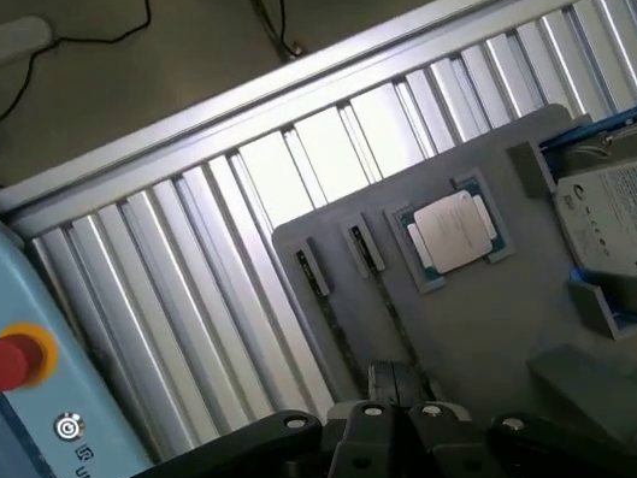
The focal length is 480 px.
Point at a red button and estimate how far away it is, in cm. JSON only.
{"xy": [10, 361], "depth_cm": 24.9}
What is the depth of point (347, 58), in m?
0.31
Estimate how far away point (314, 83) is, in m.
0.31
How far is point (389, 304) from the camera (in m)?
0.30
